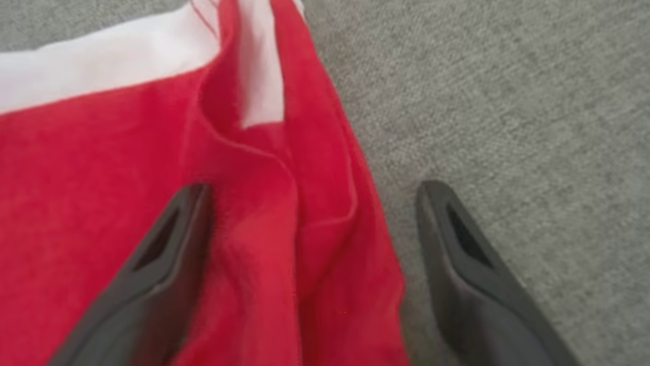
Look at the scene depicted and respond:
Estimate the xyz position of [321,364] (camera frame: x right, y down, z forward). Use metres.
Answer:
(0.000, 0.028, 0.083)

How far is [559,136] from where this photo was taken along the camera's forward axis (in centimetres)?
9.1

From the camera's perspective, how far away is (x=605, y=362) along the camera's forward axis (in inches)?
2.98

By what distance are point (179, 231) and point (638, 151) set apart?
78 millimetres

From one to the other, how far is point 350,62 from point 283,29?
16 millimetres

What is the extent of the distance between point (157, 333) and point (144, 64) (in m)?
0.063

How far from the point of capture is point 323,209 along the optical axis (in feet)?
0.302

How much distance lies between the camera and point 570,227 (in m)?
0.084

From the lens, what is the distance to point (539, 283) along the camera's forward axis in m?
0.082

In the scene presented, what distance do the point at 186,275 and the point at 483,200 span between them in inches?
2.00

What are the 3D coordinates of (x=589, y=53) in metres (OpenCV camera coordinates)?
(0.051, -0.025, 0.097)

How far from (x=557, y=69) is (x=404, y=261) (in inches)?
1.84

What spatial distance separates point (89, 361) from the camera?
69mm

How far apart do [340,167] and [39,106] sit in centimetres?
7.0

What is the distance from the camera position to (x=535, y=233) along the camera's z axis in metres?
0.085

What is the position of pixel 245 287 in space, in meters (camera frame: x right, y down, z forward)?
(-0.013, 0.017, 0.086)

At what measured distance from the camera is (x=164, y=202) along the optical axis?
9.9 cm

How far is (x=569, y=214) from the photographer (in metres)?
0.085
